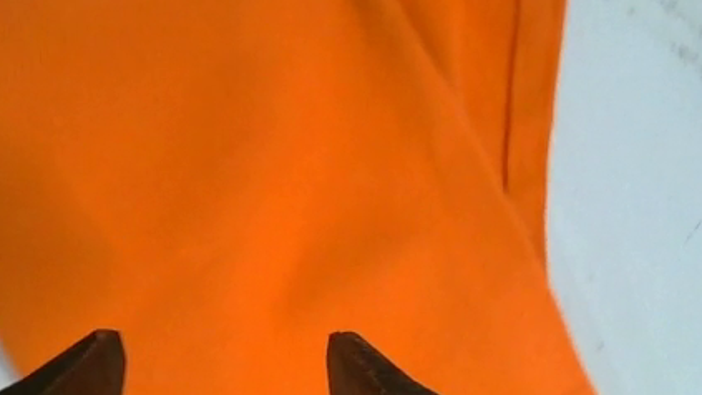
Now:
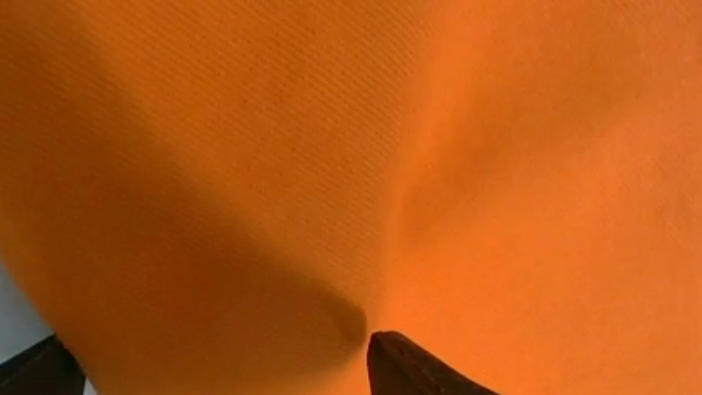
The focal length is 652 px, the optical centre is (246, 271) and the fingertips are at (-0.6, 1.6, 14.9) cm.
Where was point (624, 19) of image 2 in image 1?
[392, 191]
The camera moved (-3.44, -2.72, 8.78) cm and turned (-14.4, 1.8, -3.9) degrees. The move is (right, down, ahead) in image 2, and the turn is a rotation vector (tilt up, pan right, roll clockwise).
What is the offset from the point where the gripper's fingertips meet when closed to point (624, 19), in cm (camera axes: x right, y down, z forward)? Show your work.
Same point in image 1: (392, 191)
Lens distortion: small
With the camera's turn undone = (392, 191) rotated by (14.4, -1.8, 3.9) degrees = (390, 27)
Disparity in x = 390 - 624 = -234 px
Pixels from centre = 390 - 246 = 144 px
Depth = (focal length * move right - pixels from centre * move ahead) / disparity = (652 * (-3.44) - 144 * 8.78) / (-234) = (-2242.88 - 1264.32) / (-234) = -3507.2 / (-234) = 15.0 cm
Right of the camera = (x - centre x) * depth / focal length = (624 - 246) * 15.0 / 652 = 8.7 cm
Down from the camera = (y - centre y) * depth / focal length = (19 - 271) * 15.0 / 652 = -5.8 cm
Offset = (right, down, depth) - fingertips = (8.7, -5.8, 15.0) - (-0.6, 1.6, 14.9) = (9.3, -7.4, 0.1) cm
If I closed now, would that point be between the fingertips? no
